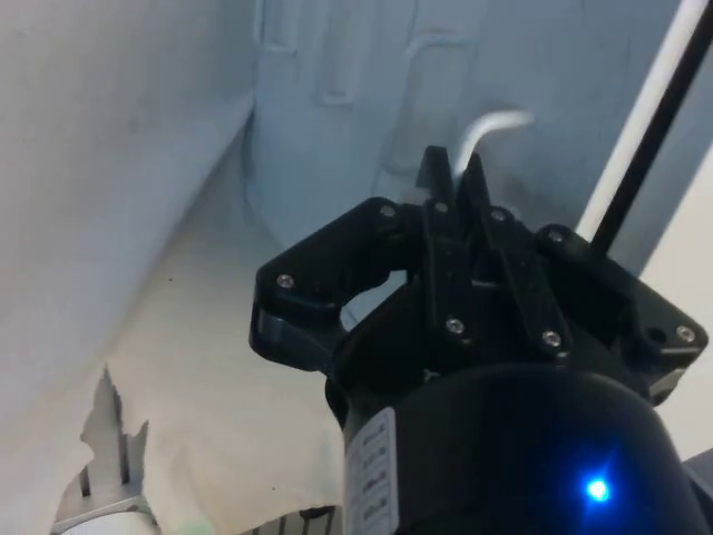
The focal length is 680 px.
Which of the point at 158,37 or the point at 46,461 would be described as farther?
the point at 46,461

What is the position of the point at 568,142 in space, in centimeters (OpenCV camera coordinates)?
(7.3, -4.8, 23.6)

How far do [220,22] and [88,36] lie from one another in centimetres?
8.6

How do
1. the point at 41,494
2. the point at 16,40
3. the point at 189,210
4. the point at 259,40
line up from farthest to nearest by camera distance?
the point at 41,494, the point at 189,210, the point at 259,40, the point at 16,40

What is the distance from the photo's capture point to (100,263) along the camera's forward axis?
527 millimetres

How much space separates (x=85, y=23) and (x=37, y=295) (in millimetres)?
211

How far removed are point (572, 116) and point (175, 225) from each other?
0.360 m

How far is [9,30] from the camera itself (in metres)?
0.405

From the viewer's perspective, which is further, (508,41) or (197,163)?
(197,163)

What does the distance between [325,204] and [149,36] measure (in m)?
0.161

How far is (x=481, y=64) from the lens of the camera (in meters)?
0.272

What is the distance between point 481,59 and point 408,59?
0.061 metres

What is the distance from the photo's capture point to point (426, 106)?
0.315 meters

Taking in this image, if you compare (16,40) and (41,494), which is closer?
(16,40)

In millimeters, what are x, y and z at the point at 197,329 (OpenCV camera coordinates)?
(-149, 46, 629)

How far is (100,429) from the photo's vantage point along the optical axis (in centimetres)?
64.8

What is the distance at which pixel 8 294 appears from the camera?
1.676ft

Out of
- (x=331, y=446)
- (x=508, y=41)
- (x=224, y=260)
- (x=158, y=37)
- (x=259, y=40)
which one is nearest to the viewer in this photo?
(x=508, y=41)

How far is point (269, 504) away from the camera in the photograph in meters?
0.882

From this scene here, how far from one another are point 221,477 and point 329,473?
157 millimetres

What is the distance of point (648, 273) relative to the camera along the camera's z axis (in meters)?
0.230

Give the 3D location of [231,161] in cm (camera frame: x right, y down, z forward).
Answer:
(-9.9, -9.2, 52.9)

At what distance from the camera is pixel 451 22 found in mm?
290
